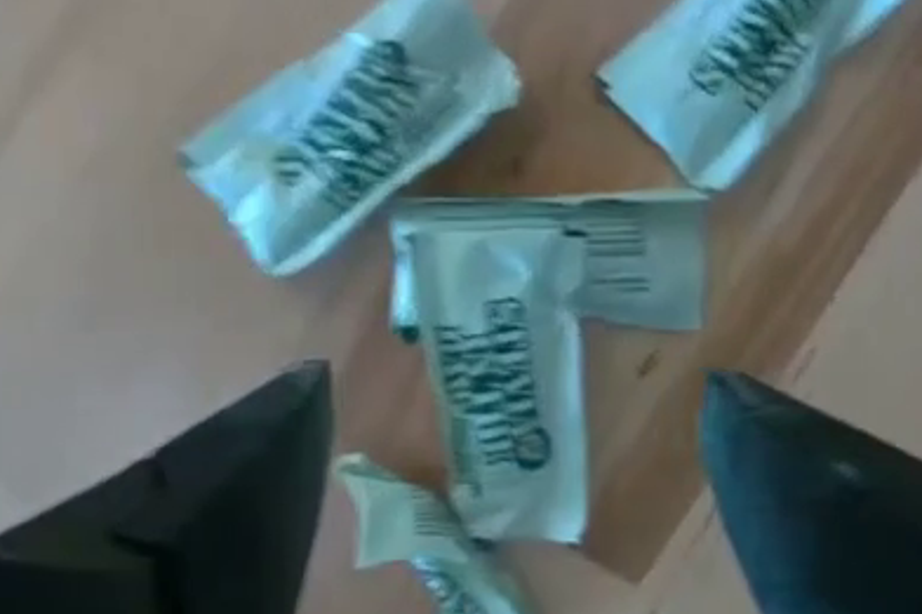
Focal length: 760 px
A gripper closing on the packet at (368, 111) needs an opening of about 30 mm.
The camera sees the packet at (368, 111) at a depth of 140 mm.
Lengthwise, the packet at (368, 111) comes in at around 59 mm.
